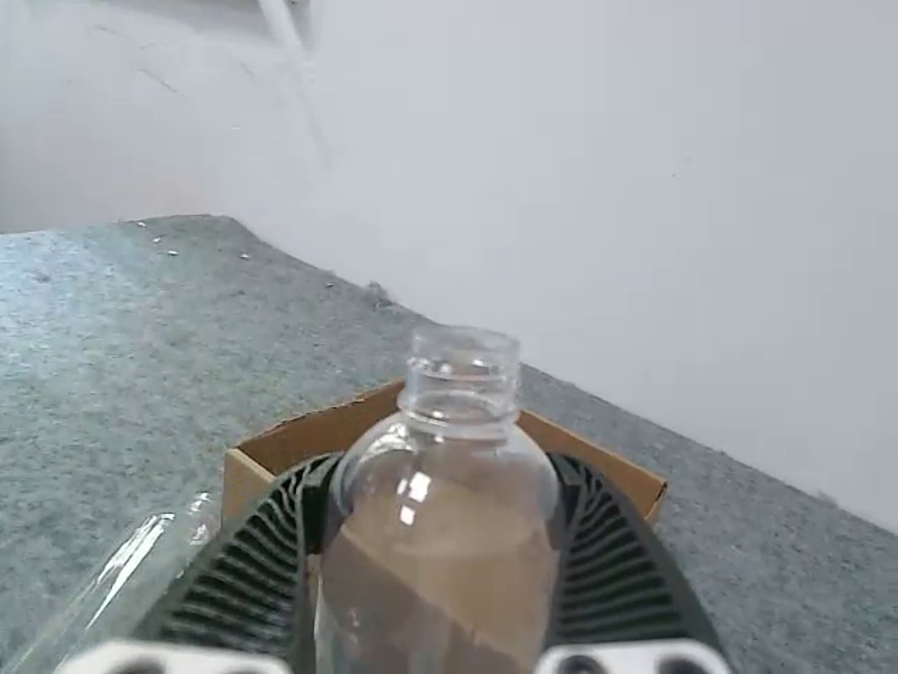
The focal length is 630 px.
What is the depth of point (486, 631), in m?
0.104
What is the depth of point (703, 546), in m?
0.373
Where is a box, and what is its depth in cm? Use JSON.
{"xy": [331, 428], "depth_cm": 33.7}
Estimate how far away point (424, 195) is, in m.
0.579
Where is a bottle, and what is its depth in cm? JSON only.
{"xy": [444, 525], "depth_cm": 10.3}
